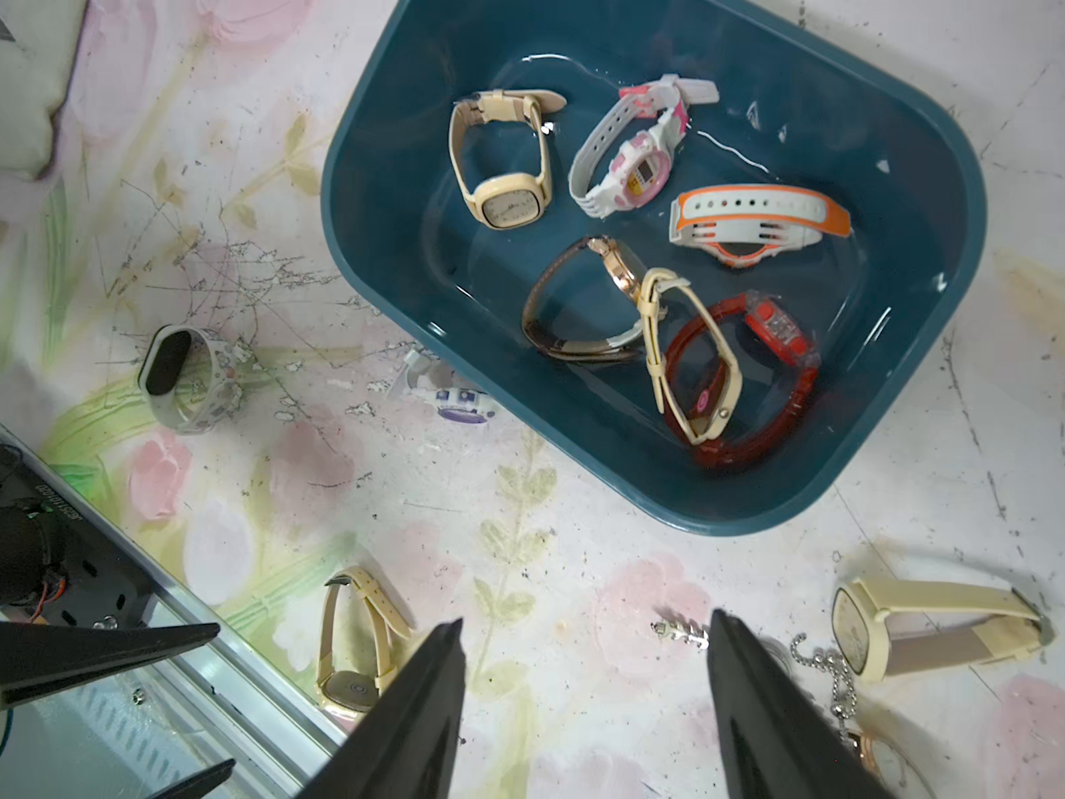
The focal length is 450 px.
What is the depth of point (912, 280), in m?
0.171
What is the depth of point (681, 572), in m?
0.233
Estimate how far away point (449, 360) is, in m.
0.187
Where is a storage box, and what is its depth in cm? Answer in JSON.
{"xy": [378, 228], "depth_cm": 22.6}
